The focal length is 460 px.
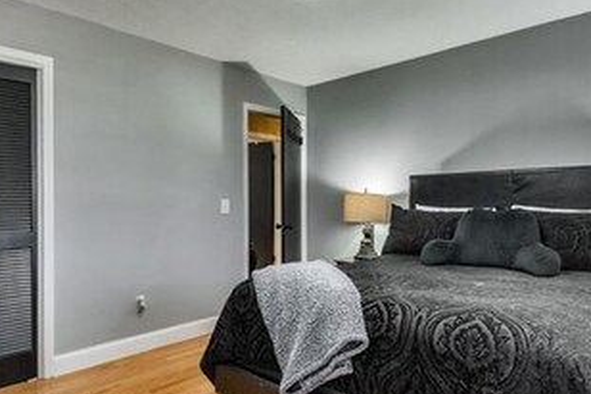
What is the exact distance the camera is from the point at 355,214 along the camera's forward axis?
13.2 feet

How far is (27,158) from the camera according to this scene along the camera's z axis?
2.87 m

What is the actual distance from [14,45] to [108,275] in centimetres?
159

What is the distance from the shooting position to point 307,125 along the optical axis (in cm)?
489

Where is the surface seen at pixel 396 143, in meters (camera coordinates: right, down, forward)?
(0.90, -0.47, 4.12)

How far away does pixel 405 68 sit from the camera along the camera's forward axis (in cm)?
409

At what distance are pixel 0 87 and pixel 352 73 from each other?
2.93m

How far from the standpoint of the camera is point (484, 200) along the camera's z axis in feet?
11.3

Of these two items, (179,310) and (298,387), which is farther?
(179,310)

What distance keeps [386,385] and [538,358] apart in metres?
0.50

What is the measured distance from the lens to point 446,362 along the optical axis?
1384mm

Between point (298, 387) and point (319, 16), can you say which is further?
point (319, 16)

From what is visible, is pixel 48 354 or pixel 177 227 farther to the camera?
pixel 177 227

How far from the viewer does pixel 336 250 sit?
4.55 meters

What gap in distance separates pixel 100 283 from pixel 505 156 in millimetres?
3081

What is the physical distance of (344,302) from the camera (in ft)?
5.50

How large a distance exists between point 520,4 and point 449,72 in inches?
34.3

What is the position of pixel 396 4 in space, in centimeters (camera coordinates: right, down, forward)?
(63, -120, 294)

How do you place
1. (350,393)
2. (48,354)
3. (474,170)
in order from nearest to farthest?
(350,393) < (48,354) < (474,170)

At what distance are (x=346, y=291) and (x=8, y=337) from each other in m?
2.27

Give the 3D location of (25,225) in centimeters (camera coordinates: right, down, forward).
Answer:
(-171, 19, 286)

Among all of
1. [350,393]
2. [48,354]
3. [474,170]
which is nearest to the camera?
[350,393]

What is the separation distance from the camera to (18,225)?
9.29ft
